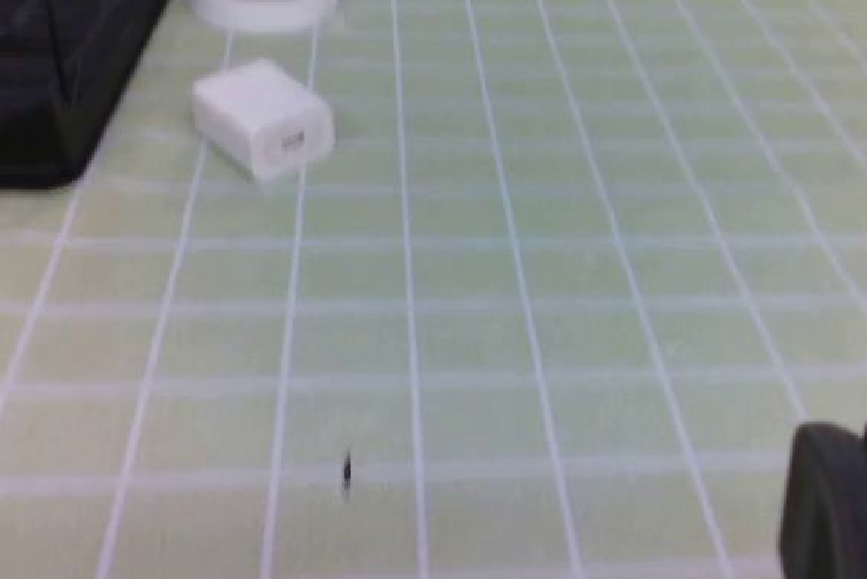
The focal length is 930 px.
To grasp the white block at (255, 112), the gripper must open about 2.5 inches.
